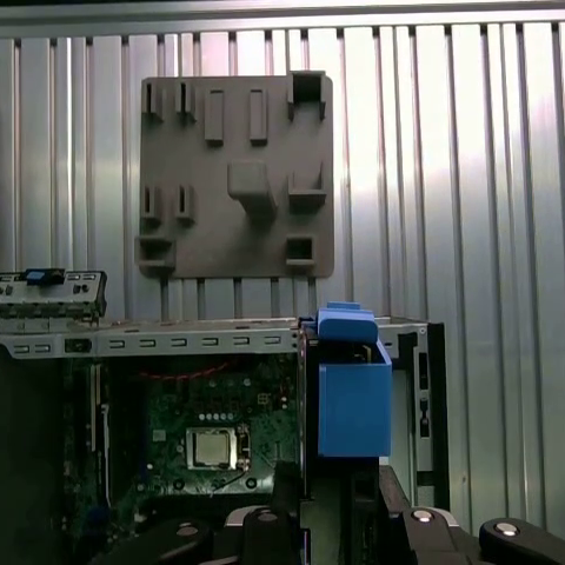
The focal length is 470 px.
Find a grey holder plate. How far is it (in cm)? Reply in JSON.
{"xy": [241, 173], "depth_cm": 35.8}
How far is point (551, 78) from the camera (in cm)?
51.0
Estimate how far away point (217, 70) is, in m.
0.508
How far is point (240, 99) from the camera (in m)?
0.494
